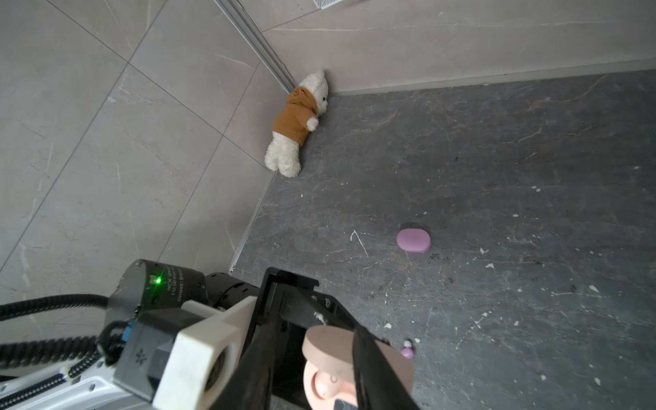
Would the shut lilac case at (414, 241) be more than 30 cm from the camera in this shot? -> yes
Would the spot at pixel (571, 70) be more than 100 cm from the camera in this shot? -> no
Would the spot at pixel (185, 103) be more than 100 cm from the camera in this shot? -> no
